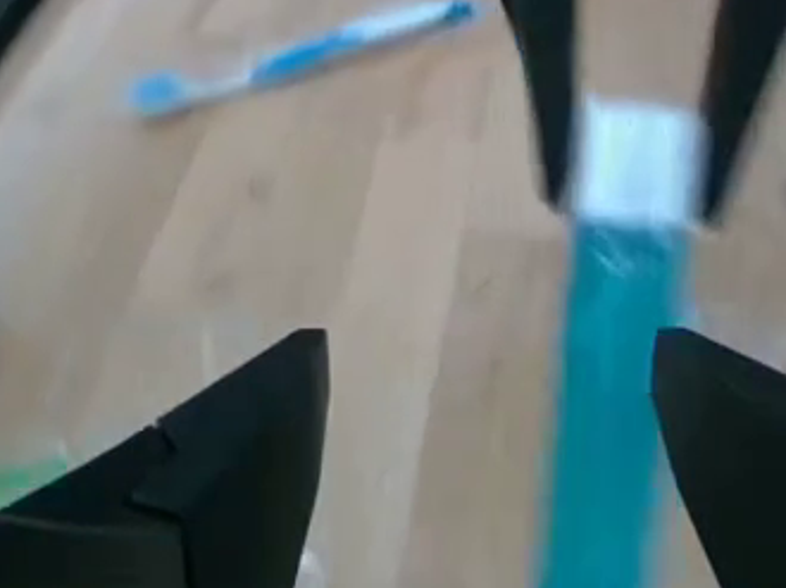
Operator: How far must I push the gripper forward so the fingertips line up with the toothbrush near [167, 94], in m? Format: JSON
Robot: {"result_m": 0.298}
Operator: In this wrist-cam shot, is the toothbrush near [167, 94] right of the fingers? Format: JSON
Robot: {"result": false}
